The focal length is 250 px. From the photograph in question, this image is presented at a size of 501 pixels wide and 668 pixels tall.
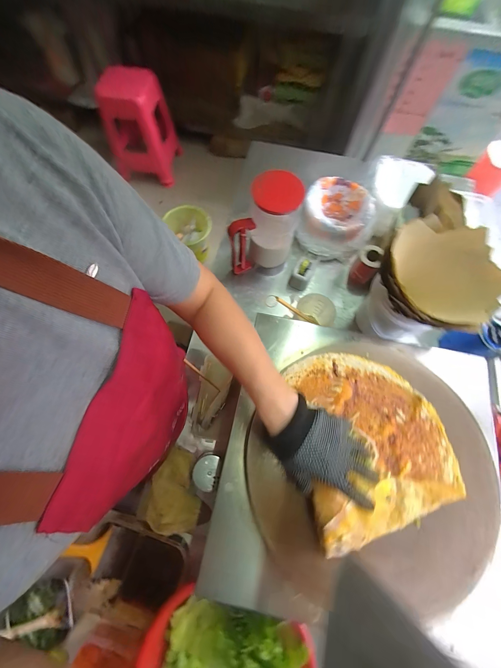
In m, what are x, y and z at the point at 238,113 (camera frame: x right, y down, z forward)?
(-0.097, -1.728, 1.993)

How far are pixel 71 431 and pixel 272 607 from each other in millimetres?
392

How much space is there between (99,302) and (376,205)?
0.785m

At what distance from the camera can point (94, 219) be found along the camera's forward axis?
0.658ft

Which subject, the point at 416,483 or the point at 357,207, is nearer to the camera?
the point at 416,483

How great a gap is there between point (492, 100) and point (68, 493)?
5.709 feet

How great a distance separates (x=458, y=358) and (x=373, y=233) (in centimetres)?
47.1

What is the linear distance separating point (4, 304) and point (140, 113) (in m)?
2.030

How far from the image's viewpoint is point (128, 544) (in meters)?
0.522

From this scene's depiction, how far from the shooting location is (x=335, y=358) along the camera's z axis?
1.515 ft

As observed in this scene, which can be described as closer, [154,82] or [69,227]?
[69,227]

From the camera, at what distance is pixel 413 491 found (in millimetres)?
385

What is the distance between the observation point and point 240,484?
0.414 meters

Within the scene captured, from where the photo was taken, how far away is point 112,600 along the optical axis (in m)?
0.501

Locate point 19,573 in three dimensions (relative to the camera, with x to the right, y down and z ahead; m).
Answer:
(-0.170, 0.176, 0.187)

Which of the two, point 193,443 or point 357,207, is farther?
point 357,207

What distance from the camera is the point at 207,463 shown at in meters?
0.480

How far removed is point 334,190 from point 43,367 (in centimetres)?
86.0

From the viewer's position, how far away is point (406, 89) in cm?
108.0

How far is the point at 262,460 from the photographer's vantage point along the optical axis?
1.339ft

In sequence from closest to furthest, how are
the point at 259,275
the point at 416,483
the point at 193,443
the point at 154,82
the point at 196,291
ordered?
the point at 196,291 < the point at 416,483 < the point at 193,443 < the point at 259,275 < the point at 154,82

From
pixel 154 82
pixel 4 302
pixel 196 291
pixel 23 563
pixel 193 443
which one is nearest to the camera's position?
pixel 4 302

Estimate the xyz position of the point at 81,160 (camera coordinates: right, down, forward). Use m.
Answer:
(-0.128, -0.131, 0.193)
